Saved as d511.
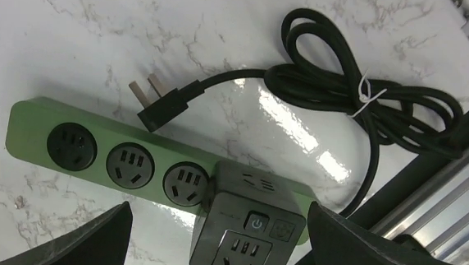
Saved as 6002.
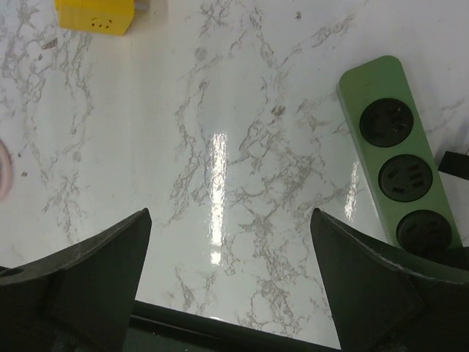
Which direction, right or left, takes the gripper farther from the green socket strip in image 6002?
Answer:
left
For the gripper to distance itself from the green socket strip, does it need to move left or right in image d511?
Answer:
right
